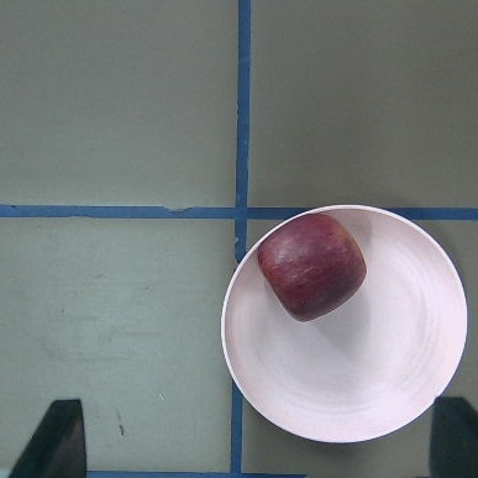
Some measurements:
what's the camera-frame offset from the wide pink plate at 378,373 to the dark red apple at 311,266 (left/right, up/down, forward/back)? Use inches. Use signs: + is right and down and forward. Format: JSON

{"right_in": -2.8, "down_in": -3.6, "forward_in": -3.5}

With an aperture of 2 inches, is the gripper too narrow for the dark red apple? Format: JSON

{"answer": true}

